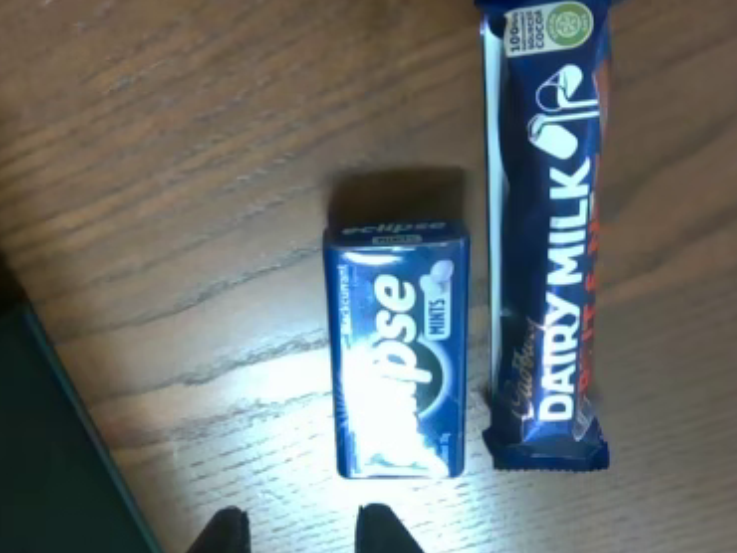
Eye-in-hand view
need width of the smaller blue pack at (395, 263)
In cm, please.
3.7
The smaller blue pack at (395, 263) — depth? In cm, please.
17.1
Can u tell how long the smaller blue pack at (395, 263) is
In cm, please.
7.7
